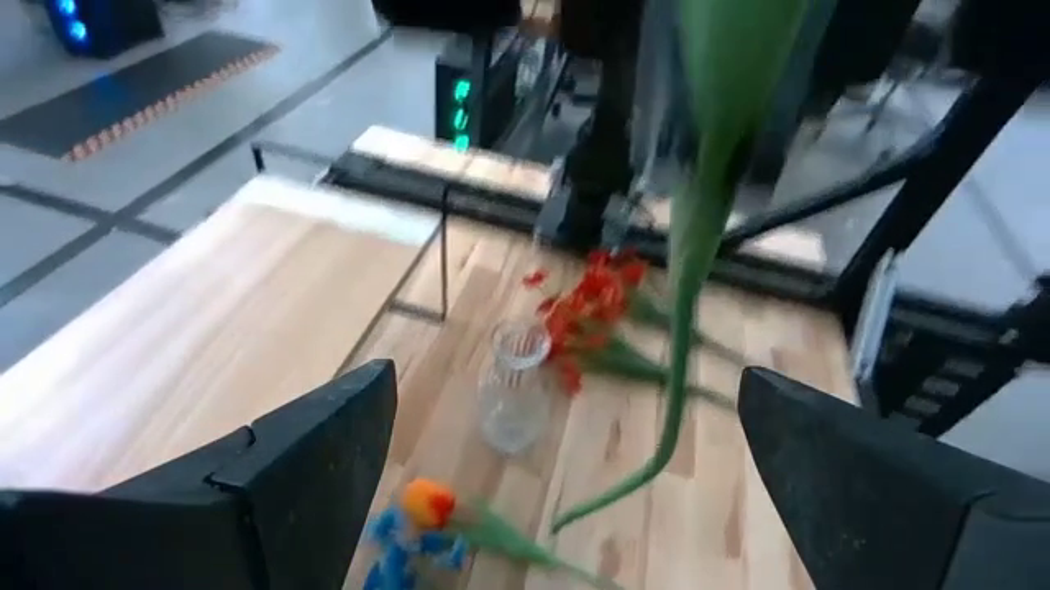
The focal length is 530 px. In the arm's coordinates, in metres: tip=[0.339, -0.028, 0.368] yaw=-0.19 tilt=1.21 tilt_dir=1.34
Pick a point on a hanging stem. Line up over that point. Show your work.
Hanging stem: pixel (698, 246)
Spot straight below the gripper: (577, 392)
Error right in the picture ~ 0.010 m
Error up in the picture ~ -0.005 m, after correcting for the viewing angle (in raw pixels, the point is above the landing spot)
Picture right, in the arm's axes = (cos(yaw), sin(yaw)) = (cos(-0.19), sin(-0.19)) = (0.982, -0.189)
Picture up, in the arm's axes = (-sin(yaw), cos(yaw)) = (0.189, 0.982)
Move = error right * picture right + error up * picture up = 0.010 * (0.982, -0.189) + (-0.005) * (0.189, 0.982) = (0.009, -0.007) m
New position = tip + move = (0.339, -0.028) + (0.009, -0.007) = (0.348, -0.035) m
Distance to move = sqrt(0.009**2 + (-0.007)**2) = 0.011 m
Lined up before the move (within 0.02 m)? 0.011 < 0.02, so yes
